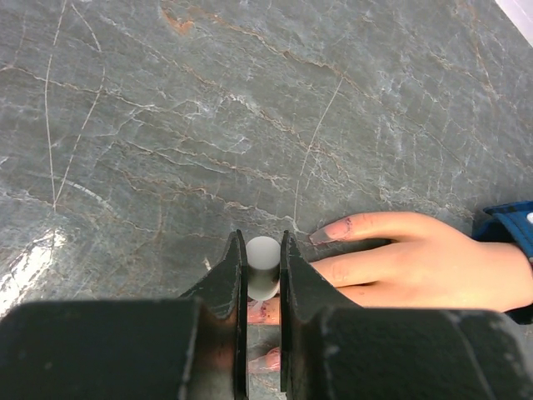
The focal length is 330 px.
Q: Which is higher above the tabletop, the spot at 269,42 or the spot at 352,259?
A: spot at 352,259
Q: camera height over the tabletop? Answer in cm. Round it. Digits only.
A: 18
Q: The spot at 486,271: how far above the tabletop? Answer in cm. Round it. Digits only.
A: 4
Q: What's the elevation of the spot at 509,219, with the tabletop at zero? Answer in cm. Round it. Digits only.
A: 3
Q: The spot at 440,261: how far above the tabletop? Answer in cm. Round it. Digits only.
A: 4
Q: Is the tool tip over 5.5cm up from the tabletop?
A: Nope
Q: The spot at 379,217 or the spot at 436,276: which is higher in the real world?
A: spot at 436,276
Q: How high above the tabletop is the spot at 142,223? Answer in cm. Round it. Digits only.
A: 0
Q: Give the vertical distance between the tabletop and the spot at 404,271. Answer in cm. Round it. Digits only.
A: 3
